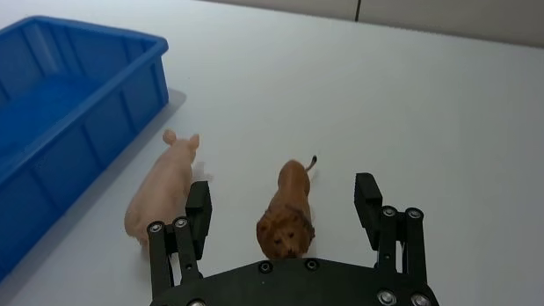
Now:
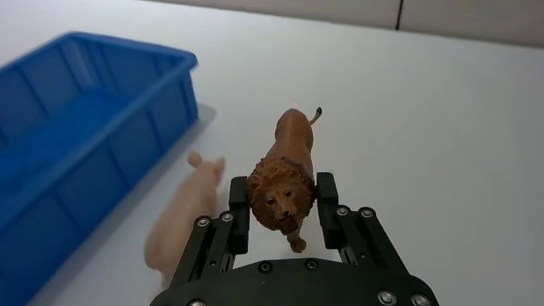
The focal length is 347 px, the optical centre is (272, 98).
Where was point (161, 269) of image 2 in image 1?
[139, 238]
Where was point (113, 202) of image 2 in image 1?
[87, 181]
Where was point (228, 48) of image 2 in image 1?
[195, 36]
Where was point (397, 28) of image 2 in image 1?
[356, 20]
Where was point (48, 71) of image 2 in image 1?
[10, 54]
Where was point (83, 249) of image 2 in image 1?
[58, 226]
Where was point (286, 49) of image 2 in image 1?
[253, 37]
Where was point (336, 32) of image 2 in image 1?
[299, 22]
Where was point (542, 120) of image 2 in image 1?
[479, 102]
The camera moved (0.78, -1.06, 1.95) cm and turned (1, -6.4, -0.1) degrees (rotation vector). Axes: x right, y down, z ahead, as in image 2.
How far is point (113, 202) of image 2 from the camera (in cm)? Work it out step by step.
Match in image 1: (87, 181)
Lens distortion: small
Without the rotation = (87, 181) rotated by (-1, 6.4, 0.1) degrees = (133, 183)
Parallax in x = 133 - 113 = 20 px
Pixels from centre = 133 - 272 = -139 px
Depth = (focal length * move right - pixels from centre * move ahead) / parallax = (347 * 0.78 - (-139) * 1.95) / 20 = (270.66 - (-271.05)) / 20 = 541.71 / 20 = 27.1 cm
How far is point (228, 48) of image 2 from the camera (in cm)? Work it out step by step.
Match in image 1: (195, 36)
Lens distortion: small
Without the rotation = (195, 36) rotated by (-1, 6.4, 0.1) degrees = (235, 43)
Parallax in x = 235 - 228 = 7 px, too small to triangulate
Depth by eye ~ 48.8 cm
